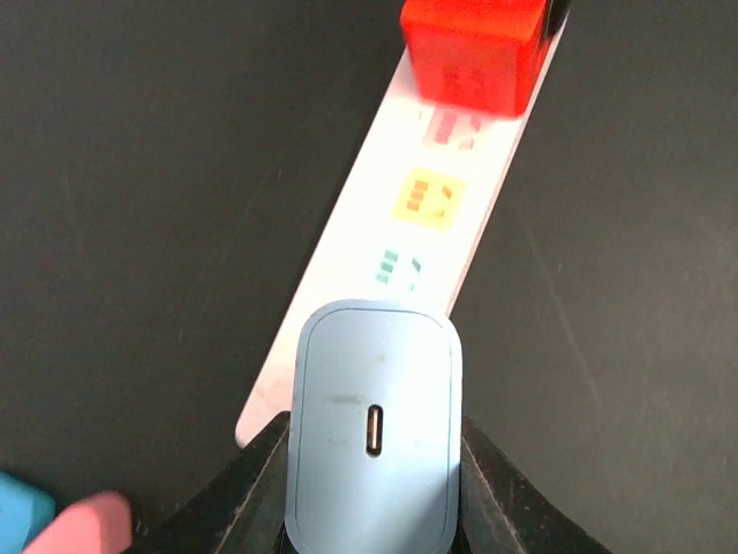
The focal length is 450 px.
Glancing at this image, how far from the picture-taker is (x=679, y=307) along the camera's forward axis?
22.8 cm

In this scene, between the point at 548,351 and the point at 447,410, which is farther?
the point at 548,351

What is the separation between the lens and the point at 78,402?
0.972ft

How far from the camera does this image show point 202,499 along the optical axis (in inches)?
2.47

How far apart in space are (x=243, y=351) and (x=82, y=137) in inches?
8.69

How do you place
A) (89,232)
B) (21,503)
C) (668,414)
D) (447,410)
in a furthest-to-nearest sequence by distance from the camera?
(89,232) → (21,503) → (668,414) → (447,410)

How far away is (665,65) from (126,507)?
40.6 centimetres

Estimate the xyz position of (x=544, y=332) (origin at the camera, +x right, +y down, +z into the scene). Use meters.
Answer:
(0.093, 0.028, 0.240)

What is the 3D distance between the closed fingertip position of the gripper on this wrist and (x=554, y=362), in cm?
17.0

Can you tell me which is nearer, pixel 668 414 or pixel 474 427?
pixel 474 427

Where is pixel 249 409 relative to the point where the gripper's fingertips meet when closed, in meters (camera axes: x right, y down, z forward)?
(-0.064, 0.034, 0.141)

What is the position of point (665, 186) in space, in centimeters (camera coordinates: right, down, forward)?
(15.9, -5.1, 24.1)

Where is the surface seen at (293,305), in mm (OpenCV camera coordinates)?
(-41, 13, 244)

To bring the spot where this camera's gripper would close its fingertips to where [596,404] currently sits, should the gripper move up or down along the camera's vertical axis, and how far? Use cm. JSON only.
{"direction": "down", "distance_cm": 3.0}

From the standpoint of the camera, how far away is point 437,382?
8.7 cm

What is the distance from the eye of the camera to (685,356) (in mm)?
223

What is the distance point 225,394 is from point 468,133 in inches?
8.11

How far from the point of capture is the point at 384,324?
89 millimetres

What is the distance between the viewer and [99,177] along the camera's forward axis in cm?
33.2

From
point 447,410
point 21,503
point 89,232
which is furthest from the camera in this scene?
point 89,232

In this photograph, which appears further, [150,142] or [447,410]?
[150,142]

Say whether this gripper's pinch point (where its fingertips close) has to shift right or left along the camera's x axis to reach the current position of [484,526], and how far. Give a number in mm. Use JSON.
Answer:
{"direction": "right", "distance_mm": 17}

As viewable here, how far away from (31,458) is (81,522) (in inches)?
3.38

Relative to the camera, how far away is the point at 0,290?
0.332 m

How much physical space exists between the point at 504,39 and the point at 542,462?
19.9 cm

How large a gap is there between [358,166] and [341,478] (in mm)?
195

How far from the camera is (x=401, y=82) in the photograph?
0.257 metres
